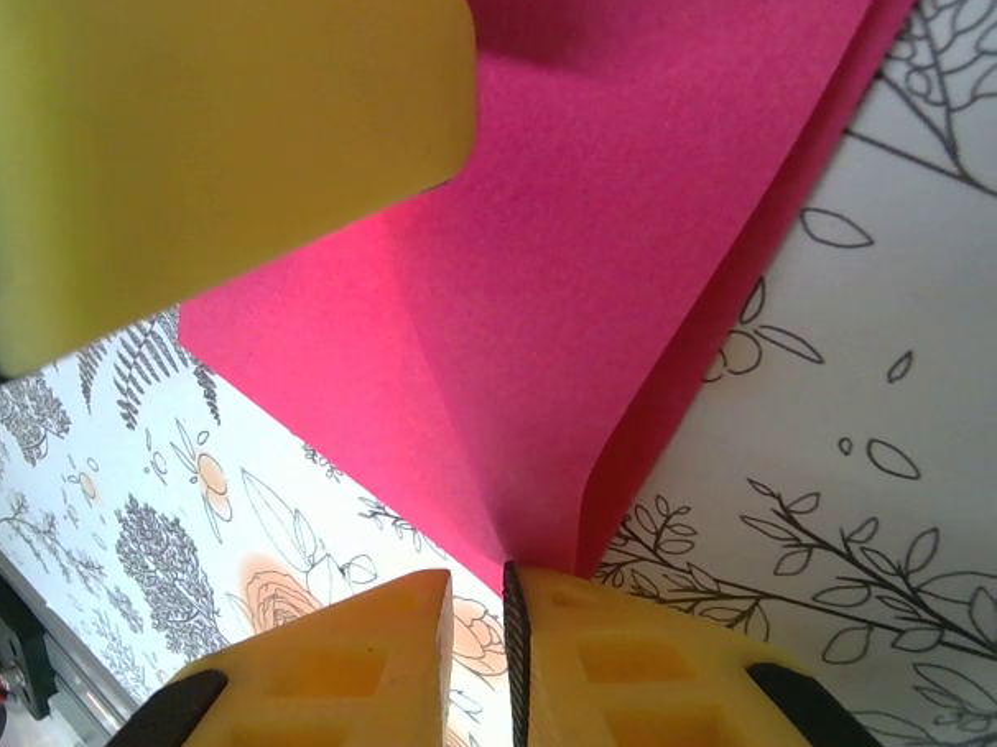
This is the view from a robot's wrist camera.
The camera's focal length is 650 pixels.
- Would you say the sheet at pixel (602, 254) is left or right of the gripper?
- right
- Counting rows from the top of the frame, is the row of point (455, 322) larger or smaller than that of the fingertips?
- smaller
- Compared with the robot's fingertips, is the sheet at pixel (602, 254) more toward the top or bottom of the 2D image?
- top
